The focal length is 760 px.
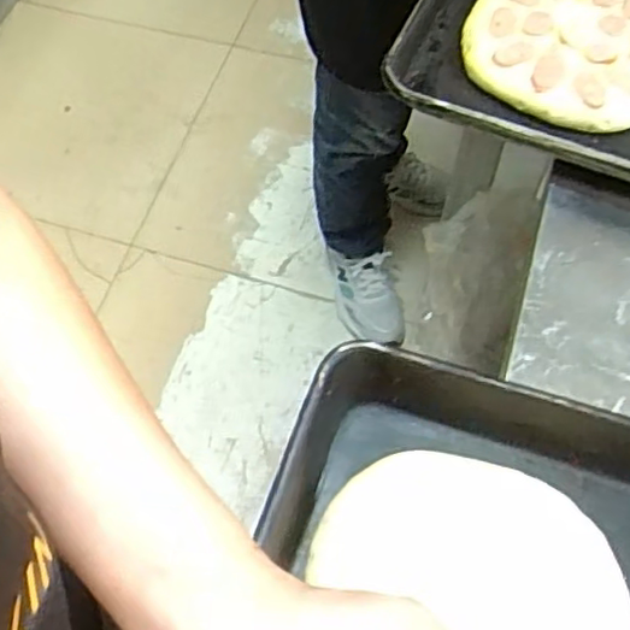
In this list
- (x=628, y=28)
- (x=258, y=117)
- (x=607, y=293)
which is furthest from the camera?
(x=258, y=117)

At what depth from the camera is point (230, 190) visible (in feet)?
5.284

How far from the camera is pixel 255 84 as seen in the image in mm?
1732

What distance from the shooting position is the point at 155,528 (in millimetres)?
256

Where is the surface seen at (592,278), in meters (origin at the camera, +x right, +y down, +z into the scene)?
(0.170, -0.023, 0.476)

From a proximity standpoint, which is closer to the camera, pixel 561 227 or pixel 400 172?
pixel 561 227

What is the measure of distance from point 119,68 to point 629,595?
175.1 centimetres

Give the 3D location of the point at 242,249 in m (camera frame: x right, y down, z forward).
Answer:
(-0.149, -0.133, 1.538)

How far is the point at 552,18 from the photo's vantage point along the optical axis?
549 mm

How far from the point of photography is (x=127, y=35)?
1.884 metres

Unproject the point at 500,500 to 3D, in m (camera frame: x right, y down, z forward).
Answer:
(0.096, 0.096, 0.402)

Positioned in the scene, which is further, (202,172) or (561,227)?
(202,172)

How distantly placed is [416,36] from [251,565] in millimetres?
418

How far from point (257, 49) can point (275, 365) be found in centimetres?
83.1

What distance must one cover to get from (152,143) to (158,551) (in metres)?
1.532

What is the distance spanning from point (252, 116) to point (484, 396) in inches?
54.62

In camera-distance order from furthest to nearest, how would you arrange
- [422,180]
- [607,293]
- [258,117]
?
[258,117], [422,180], [607,293]

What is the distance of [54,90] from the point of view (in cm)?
176.6

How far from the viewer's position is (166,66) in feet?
5.979

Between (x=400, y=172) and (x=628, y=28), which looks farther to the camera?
(x=400, y=172)

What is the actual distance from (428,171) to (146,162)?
0.618 m

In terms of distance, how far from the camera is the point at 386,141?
109.0 centimetres

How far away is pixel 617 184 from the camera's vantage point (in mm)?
511
